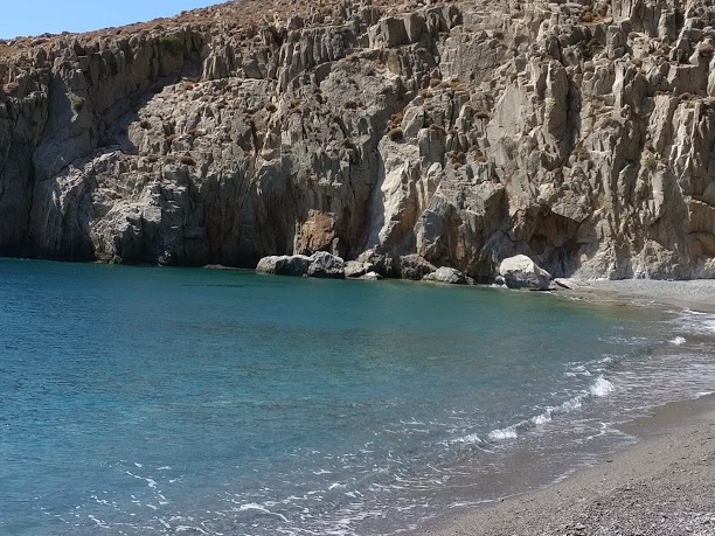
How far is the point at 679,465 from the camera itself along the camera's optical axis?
12.3m

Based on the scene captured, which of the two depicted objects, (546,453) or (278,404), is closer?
(546,453)

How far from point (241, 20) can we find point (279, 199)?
1514cm

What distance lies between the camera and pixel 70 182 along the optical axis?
5911 centimetres

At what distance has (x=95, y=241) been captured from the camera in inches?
2318

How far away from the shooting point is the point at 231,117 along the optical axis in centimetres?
5723

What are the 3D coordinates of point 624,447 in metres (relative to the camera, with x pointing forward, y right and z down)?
(13.90, 3.66, 2.45)

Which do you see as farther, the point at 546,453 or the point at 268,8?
the point at 268,8

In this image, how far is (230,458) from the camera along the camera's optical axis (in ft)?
44.8

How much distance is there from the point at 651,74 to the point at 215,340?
2868 centimetres

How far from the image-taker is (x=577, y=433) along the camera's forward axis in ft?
49.6

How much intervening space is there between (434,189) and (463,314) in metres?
17.8

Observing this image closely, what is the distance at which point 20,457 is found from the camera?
13532mm

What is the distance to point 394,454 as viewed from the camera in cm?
1389

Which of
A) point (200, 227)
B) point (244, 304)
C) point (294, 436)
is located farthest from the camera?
point (200, 227)

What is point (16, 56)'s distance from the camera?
207 ft

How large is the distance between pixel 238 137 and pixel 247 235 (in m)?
5.65

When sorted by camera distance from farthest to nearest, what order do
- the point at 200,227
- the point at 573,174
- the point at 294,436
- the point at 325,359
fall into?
the point at 200,227
the point at 573,174
the point at 325,359
the point at 294,436

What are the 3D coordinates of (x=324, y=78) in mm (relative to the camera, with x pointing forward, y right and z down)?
(55792, -1872, -10649)

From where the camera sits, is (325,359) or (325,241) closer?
(325,359)

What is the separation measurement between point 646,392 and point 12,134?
5125 cm

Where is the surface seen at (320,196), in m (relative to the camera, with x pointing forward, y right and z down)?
(54.53, -2.01, -3.92)

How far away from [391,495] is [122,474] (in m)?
3.46
